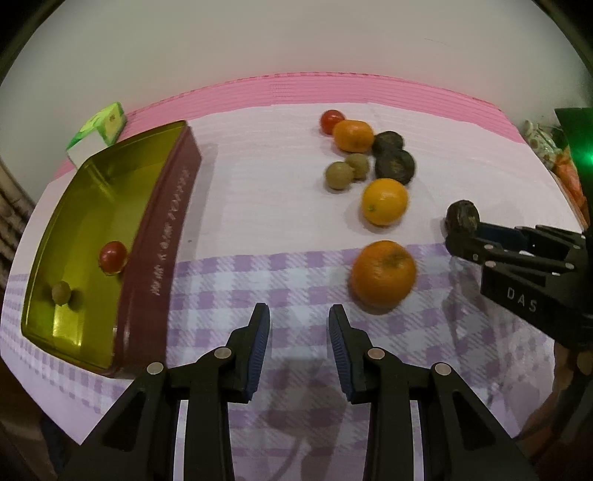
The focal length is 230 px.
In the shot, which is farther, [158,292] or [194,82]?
[194,82]

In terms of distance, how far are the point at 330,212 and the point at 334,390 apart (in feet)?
0.429

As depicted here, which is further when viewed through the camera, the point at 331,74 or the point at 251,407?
the point at 331,74

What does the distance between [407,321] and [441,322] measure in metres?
0.028

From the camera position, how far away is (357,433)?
0.328ft

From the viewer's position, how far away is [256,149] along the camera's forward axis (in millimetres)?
226

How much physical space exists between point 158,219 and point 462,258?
223 mm

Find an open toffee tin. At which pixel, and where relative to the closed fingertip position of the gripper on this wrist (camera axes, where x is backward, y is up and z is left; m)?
(163, 240), offset (-0.015, 0.042, 0.097)

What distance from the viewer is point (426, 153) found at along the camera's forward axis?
0.727 feet

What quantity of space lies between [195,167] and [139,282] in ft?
0.463

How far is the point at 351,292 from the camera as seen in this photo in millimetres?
147

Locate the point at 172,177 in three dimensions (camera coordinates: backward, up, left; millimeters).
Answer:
(-159, 60, 102)

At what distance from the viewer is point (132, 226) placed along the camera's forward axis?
181mm

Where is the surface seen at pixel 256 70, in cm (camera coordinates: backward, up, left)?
(-34.3, 35.9, 8.3)

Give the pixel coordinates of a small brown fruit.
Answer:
(61,292)

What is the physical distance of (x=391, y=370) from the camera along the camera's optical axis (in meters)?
0.067

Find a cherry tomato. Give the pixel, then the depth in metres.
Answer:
(113, 256), 0.142 metres

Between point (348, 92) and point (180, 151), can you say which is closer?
point (180, 151)

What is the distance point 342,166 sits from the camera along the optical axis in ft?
0.578

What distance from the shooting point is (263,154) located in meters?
0.221

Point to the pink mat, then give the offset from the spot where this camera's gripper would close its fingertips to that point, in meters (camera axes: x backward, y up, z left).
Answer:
[334,92], offset (-0.172, 0.291, -0.059)
